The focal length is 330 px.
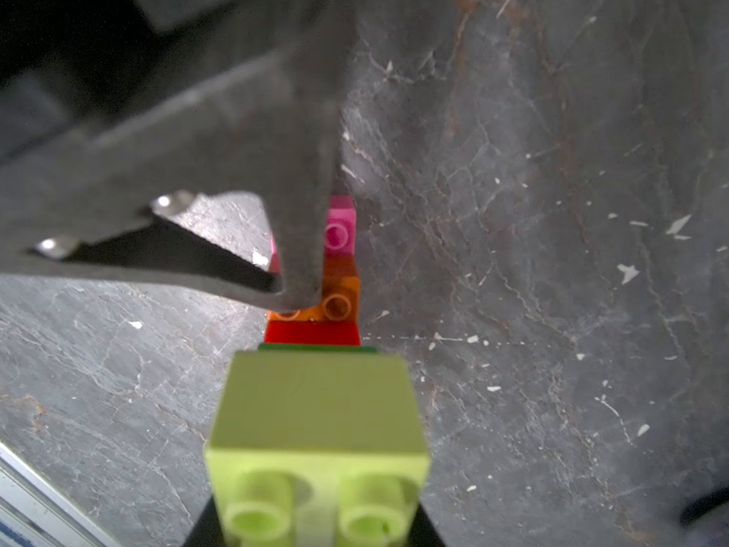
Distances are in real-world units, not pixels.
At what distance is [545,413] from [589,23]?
0.18 m

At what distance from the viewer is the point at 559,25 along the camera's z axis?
11.9 centimetres

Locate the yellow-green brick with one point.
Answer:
[318,415]

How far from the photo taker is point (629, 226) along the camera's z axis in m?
0.16

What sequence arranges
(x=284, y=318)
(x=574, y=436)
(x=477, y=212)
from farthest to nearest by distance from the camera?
(x=574, y=436) > (x=477, y=212) > (x=284, y=318)

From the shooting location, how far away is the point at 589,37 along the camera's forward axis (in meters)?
0.12

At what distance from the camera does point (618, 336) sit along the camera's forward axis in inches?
7.32

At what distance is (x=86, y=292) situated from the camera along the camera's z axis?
0.14 meters

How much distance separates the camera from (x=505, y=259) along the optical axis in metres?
0.16

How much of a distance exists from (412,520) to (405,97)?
0.390 feet

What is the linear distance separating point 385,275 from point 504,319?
0.07 meters

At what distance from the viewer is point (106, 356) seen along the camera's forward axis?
15.3 cm

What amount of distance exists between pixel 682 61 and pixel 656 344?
0.412 ft

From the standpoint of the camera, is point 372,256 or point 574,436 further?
point 574,436

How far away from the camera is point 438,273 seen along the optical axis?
15.6cm

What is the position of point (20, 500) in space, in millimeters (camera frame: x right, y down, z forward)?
(-237, 147, 194)

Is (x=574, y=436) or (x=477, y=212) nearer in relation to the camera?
(x=477, y=212)

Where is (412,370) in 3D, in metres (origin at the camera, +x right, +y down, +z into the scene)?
(0.025, 0.049, 0.181)
